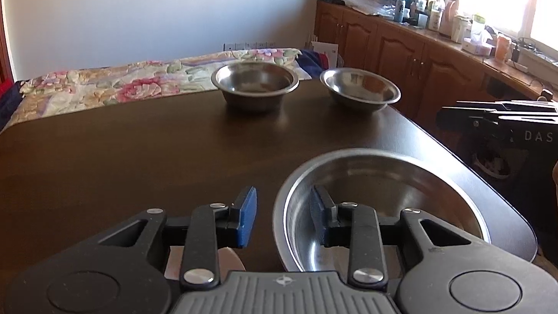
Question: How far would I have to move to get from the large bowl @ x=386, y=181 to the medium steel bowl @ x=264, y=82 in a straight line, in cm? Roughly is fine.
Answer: ~27 centimeters

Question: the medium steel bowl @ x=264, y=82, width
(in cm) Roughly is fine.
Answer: ~11 centimeters

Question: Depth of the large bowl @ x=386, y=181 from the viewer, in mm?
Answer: ~259 millimeters

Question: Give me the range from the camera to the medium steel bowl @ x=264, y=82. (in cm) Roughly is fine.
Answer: ~46 centimeters

